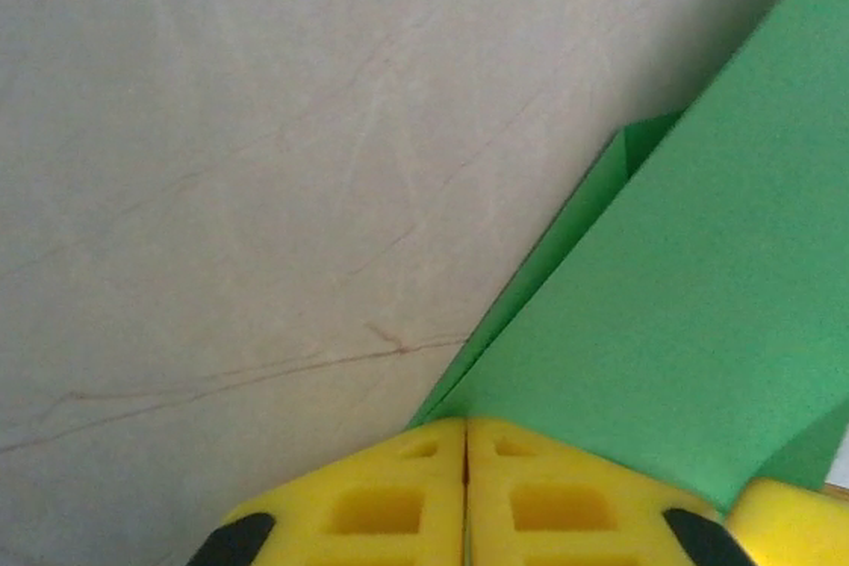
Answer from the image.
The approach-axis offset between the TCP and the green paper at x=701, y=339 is 17 millimetres.
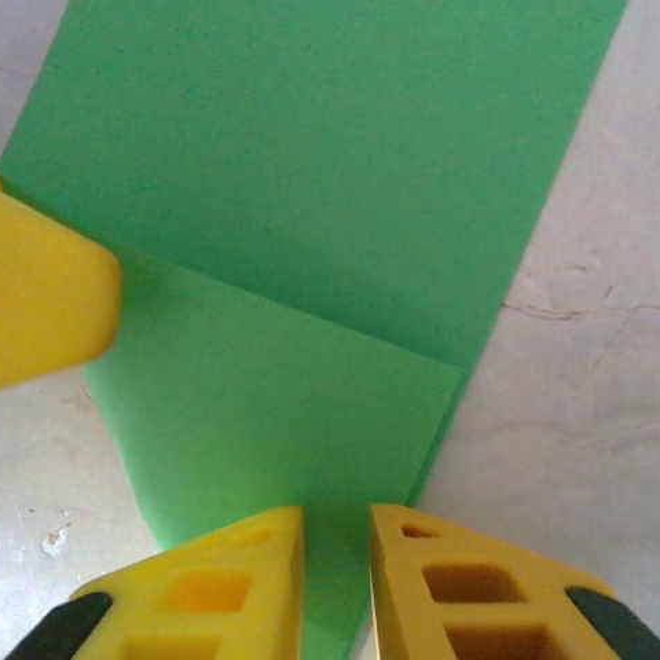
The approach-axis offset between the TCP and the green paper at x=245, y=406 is 25 millimetres.
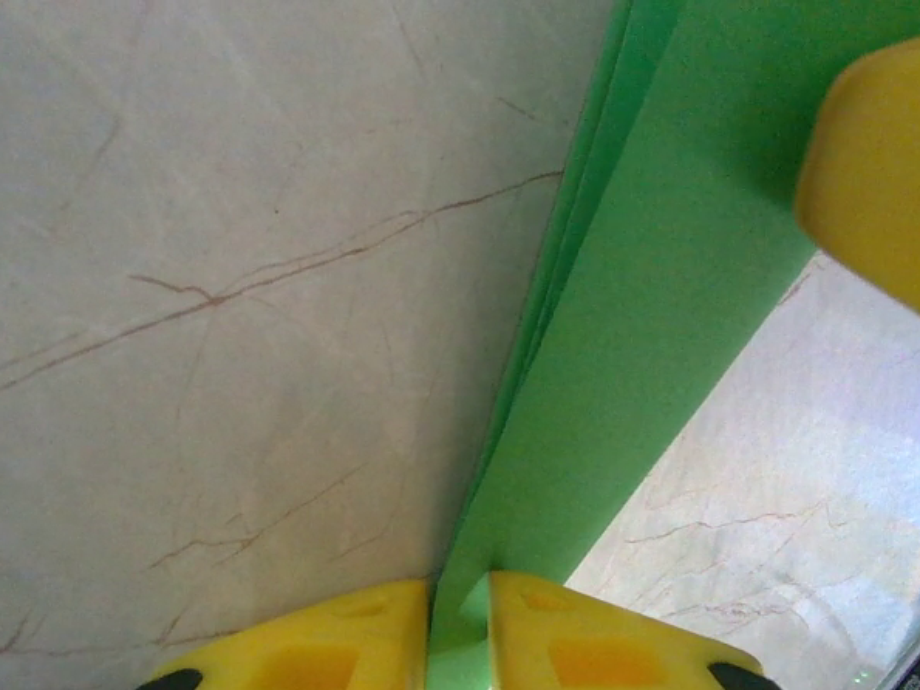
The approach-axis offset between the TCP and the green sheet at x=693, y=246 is 17 millimetres.
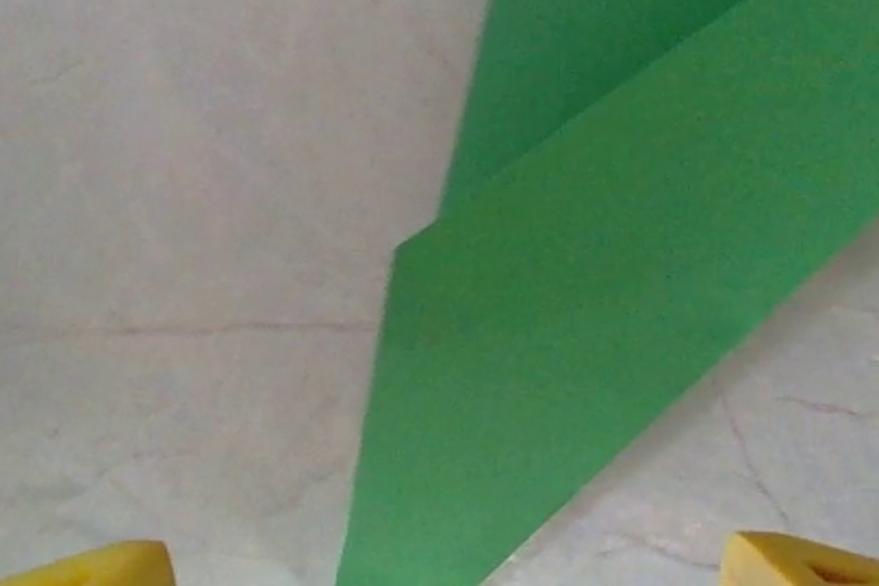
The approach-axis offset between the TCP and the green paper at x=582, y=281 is 56 millimetres.
